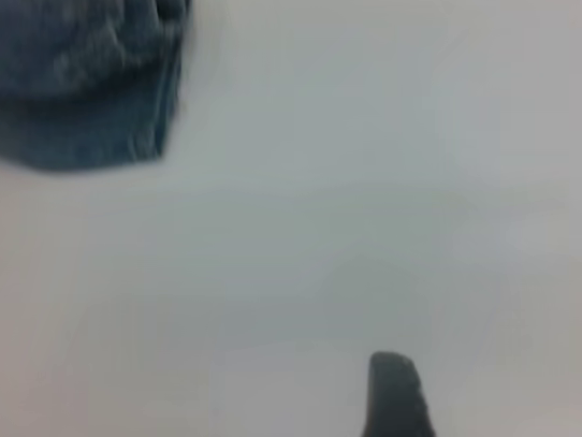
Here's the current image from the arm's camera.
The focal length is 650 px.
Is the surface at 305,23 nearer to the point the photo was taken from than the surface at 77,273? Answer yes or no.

no

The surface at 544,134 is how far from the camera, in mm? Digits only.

472

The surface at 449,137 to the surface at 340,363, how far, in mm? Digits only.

185

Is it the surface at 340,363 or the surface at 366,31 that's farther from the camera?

surface at 366,31

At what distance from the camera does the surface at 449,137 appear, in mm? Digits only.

480

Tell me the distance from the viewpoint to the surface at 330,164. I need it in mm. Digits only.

480

